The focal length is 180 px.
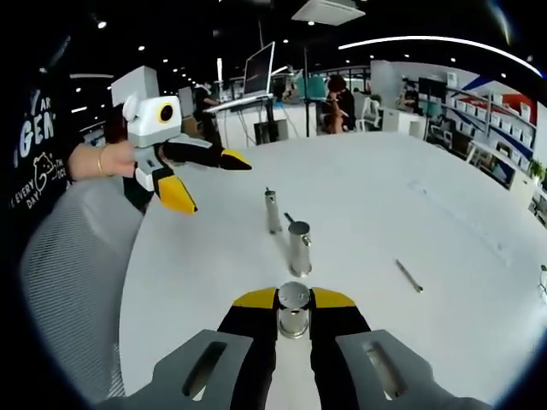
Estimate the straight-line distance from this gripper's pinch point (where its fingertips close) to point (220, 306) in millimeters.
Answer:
90

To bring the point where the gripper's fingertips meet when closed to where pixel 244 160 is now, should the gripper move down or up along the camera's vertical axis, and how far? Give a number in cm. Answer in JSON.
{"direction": "up", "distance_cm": 12.9}

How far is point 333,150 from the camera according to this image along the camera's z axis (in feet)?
1.720

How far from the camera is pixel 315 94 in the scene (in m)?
1.552

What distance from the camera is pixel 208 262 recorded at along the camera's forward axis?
0.691ft

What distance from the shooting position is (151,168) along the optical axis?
146 millimetres

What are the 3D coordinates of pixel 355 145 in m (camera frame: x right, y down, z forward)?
(0.245, -0.219, 0.567)

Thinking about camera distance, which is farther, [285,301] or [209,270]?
[209,270]

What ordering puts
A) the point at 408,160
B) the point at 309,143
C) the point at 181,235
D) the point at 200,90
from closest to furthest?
the point at 181,235 → the point at 408,160 → the point at 309,143 → the point at 200,90

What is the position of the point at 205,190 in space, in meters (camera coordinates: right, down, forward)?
(-0.172, -0.039, 0.367)

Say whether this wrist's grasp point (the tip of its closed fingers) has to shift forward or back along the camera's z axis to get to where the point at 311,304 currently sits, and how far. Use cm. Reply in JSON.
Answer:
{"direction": "back", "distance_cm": 3.1}

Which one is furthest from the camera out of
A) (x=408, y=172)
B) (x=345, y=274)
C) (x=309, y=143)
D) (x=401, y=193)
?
(x=309, y=143)

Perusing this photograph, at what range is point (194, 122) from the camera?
3723mm

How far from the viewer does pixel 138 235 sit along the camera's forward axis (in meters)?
0.255

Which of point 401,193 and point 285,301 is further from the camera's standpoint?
point 401,193

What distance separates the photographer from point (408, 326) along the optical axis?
120 mm

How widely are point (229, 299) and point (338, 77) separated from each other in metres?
2.296

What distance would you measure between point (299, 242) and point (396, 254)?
0.140m

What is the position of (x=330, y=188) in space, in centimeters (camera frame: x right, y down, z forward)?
(8.7, -4.0, 33.9)

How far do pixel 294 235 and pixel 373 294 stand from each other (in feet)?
0.357

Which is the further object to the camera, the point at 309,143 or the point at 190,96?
the point at 190,96

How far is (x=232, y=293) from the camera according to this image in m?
0.176

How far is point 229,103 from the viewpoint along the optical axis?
21.81 inches

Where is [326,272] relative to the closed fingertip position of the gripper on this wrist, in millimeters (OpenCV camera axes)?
(42, 9, 67)

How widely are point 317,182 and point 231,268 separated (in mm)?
241

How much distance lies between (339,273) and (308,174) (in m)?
0.253

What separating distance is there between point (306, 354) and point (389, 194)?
30.8 centimetres
